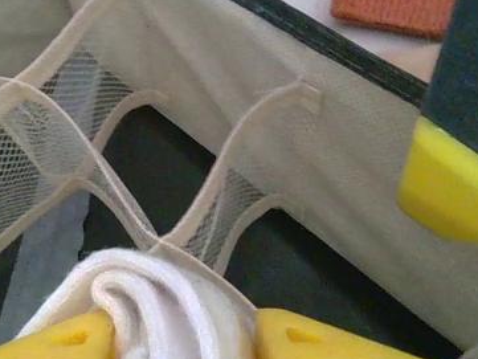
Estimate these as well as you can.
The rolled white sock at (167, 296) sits 1.1 cm from the gripper's fingertips.
